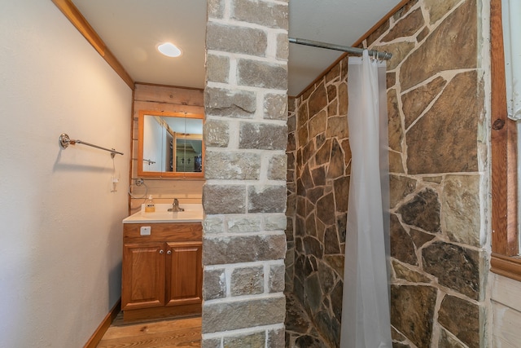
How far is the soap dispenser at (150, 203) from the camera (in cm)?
225.2
